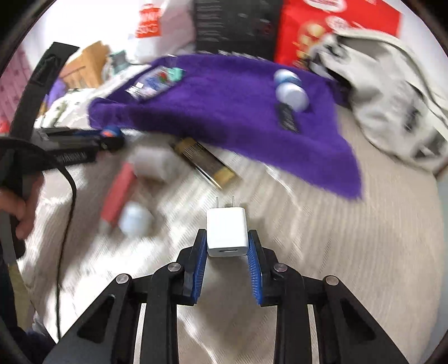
distance camera the white charger plug at 227,234

About 4.2 in.

Tell me the distance between the striped bed at 350,252 and the white charger plug at 227,234.

About 4.6 in.

Depth to the striped bed at 350,252, please.

About 4.7 in.

